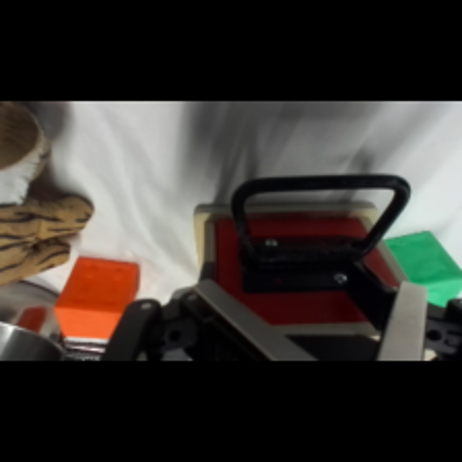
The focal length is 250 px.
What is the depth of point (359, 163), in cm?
17.6
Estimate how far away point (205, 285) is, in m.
0.109
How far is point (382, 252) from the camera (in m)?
0.170
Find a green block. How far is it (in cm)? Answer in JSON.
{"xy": [423, 260], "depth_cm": 21.8}
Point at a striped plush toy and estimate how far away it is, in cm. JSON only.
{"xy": [31, 227], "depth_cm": 15.3}
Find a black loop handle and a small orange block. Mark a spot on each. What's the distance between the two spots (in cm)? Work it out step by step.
Black loop handle: pixel (401, 188), depth ~ 13.6 cm
Small orange block: pixel (97, 293), depth ~ 21.7 cm
Difference across the image ~ 22.2 cm
Depth difference = 21.7 - 13.6 = 8.1 cm
Distance = sqrt(difference across the image**2 + depth difference**2) = sqrt(22.2**2 + 8.1**2) = 23.6 cm
